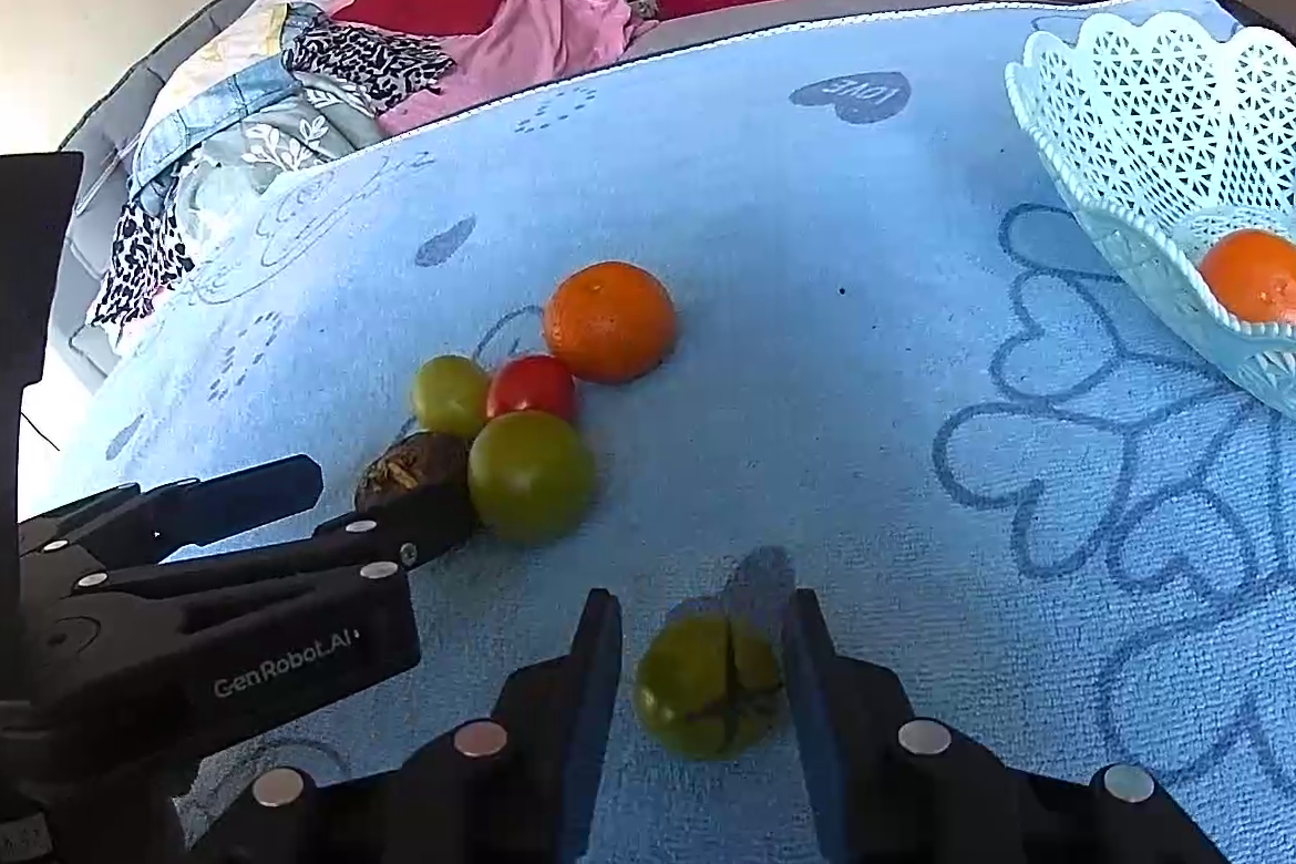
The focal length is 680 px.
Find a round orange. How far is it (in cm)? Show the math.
Location: (607, 317)
Opposite edges: (568, 367), (654, 276)
Apparent size = √((654 - 568)² + (367 - 276)²) = 125 px
True size ≈ 3.7 cm
Depth = focal length · true size / apparent size = 680 · 3.7 / 125 = 20.1 cm
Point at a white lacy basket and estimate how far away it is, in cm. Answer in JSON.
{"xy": [1174, 137], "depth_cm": 18.6}
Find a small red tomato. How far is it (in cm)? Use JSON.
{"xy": [534, 382], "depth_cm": 19.0}
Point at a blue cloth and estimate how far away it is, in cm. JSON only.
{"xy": [915, 408], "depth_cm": 17.1}
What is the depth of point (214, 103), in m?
0.89
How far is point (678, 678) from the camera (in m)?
0.12
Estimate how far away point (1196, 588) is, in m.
0.11
